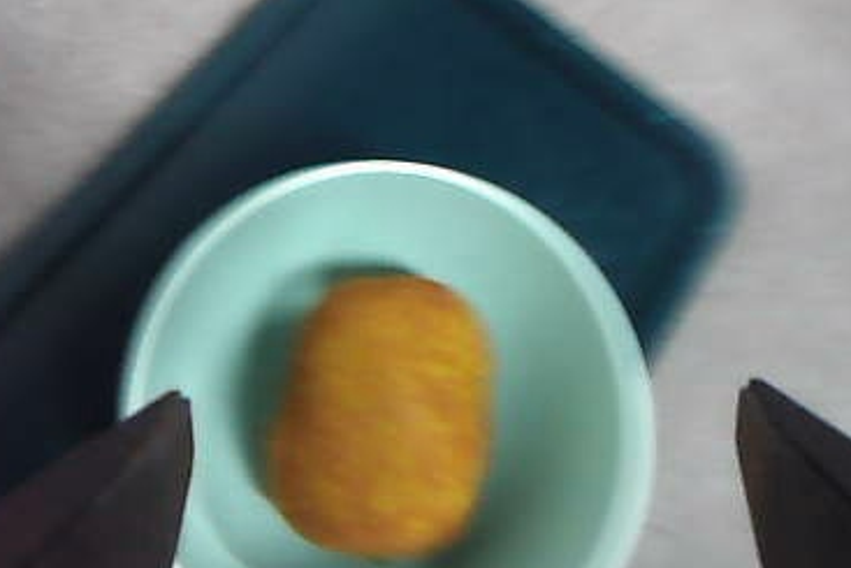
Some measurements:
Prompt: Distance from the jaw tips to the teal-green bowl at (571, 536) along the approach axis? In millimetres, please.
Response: approximately 105 millimetres

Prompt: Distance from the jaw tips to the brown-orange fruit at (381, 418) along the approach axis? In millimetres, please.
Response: approximately 116 millimetres

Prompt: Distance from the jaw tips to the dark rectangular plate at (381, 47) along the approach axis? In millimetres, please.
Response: approximately 229 millimetres

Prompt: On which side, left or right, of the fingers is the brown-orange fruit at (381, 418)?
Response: left

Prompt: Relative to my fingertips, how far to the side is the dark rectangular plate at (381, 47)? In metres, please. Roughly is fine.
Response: 0.03 metres left

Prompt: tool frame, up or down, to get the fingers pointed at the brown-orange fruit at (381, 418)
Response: down

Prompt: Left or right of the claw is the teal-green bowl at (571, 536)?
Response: right

